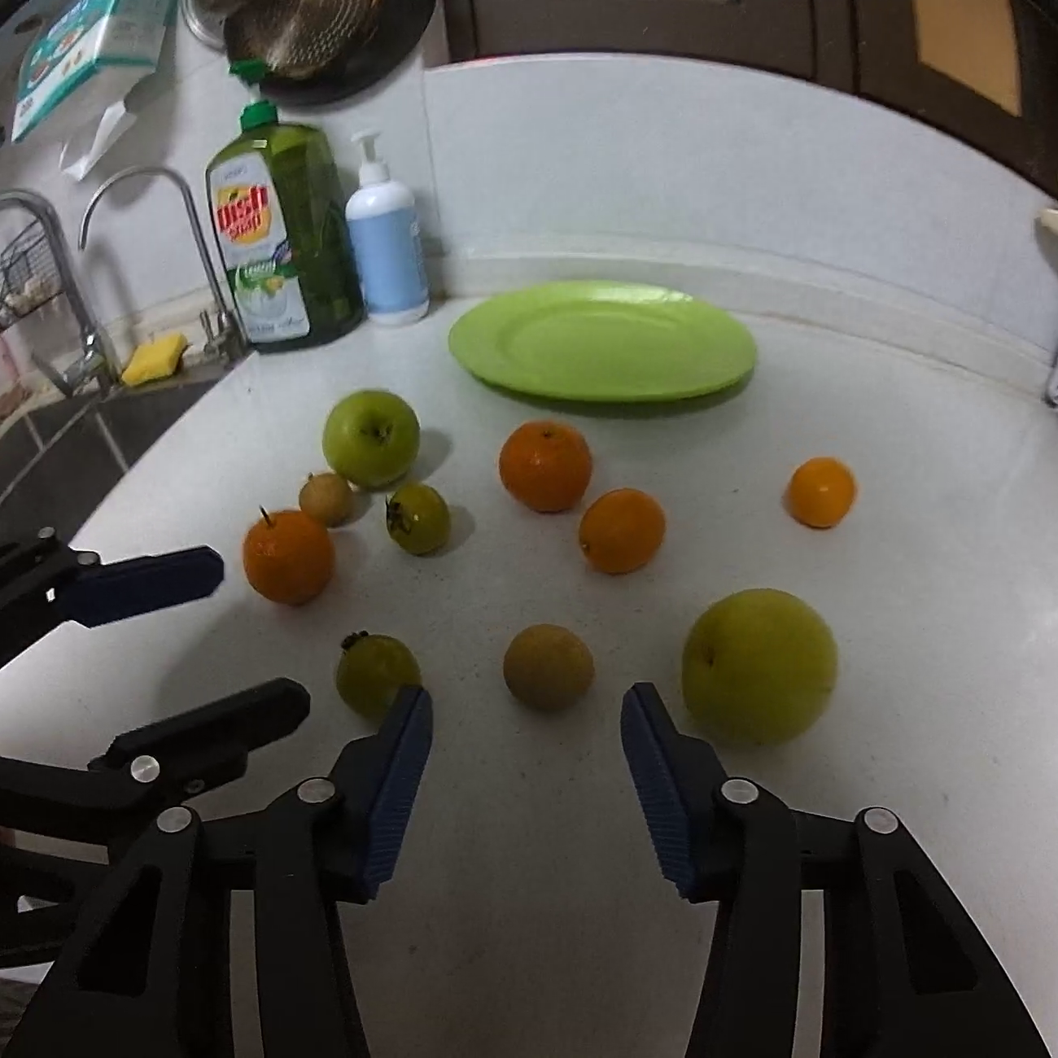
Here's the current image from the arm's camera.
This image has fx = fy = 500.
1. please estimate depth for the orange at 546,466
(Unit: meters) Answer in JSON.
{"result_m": 0.208}
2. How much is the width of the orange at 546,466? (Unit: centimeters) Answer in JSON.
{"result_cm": 4.1}
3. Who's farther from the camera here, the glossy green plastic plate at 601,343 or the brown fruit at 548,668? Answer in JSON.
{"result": "glossy green plastic plate"}
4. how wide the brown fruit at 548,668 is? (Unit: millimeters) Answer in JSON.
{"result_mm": 29}
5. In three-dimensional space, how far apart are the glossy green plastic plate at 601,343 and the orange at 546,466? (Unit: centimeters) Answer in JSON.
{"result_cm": 18.6}
